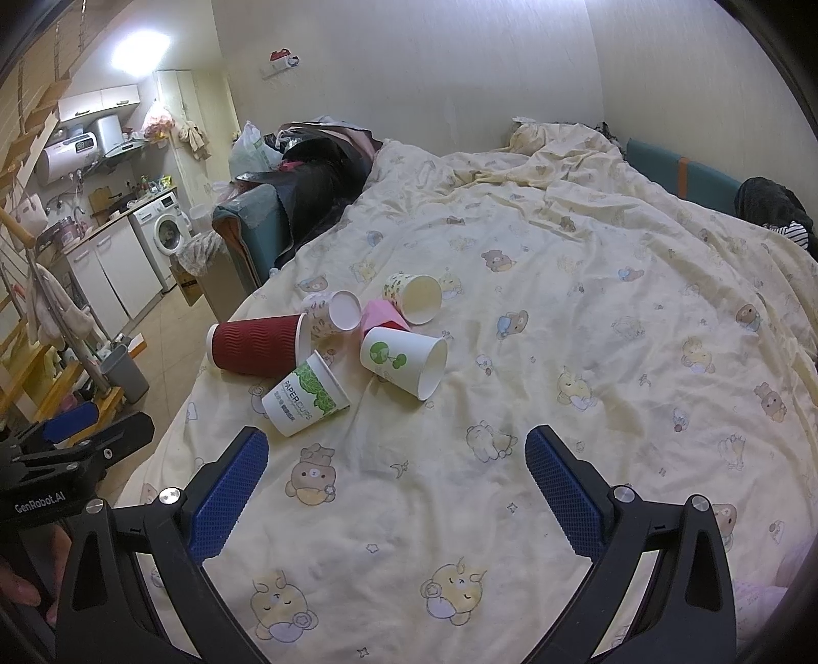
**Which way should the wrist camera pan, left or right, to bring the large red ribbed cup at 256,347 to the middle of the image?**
left

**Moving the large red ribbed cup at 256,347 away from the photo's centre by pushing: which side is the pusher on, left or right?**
right

